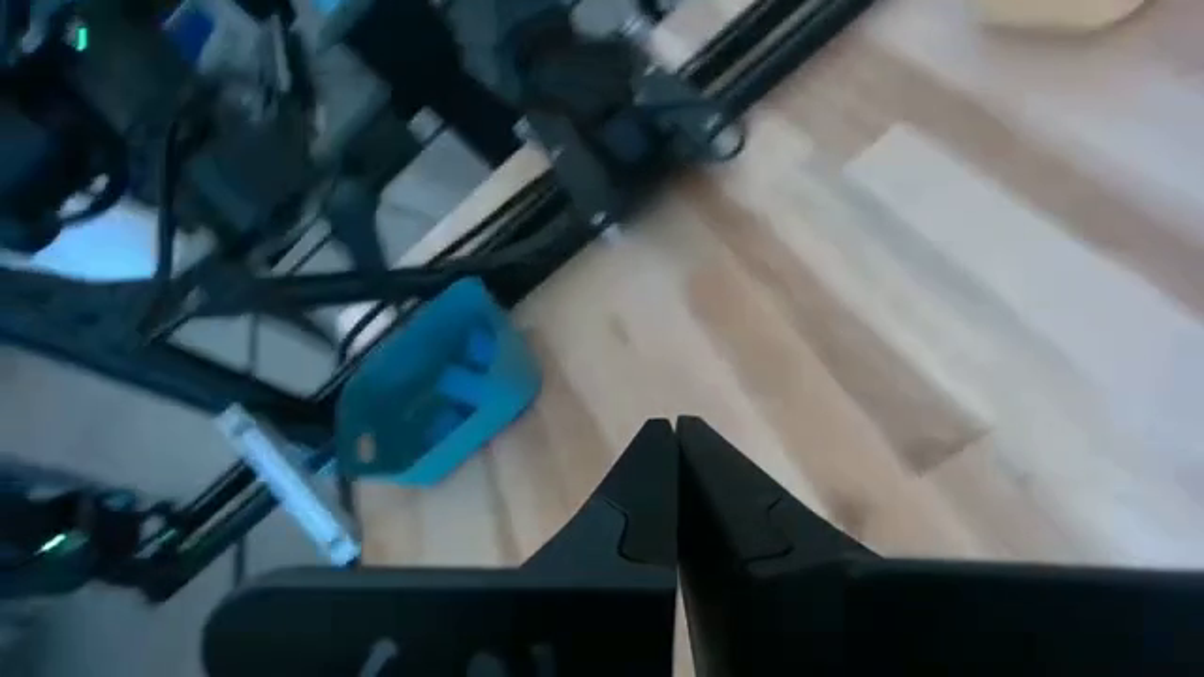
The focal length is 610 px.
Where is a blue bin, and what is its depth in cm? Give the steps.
Position in the image: (441, 386)
Edges: (343, 467), (510, 328)
Span in pixels = √((510 - 343)² + (467 - 328)²) = 217 px
Actual span ≈ 16.1 cm
Depth = focal length × actual span / span in pixels = 610 × 16.1 / 217 = 45.3 cm
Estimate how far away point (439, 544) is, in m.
0.437
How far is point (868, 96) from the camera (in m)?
0.402
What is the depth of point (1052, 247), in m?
0.298
